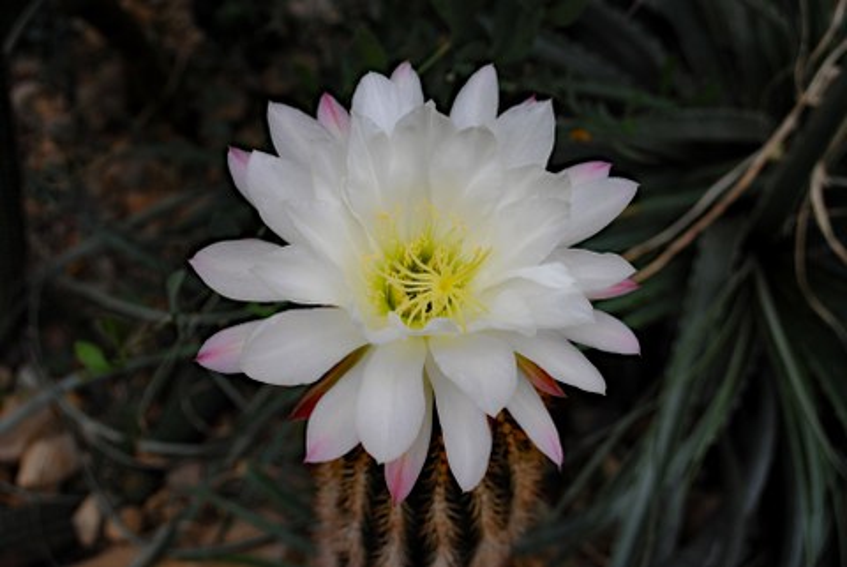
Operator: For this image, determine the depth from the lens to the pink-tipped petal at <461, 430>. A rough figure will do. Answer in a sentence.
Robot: It's roughly 55 cm from the lens.
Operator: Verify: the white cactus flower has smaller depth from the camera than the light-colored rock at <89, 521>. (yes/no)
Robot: Yes
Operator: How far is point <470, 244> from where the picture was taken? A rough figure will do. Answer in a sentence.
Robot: Its depth is about 58 cm.
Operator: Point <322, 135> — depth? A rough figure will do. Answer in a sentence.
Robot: The depth is 57 cm.
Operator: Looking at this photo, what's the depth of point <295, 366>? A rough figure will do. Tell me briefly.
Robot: About 54 cm from the camera.
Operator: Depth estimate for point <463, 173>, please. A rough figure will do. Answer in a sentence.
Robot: The depth is 57 cm.
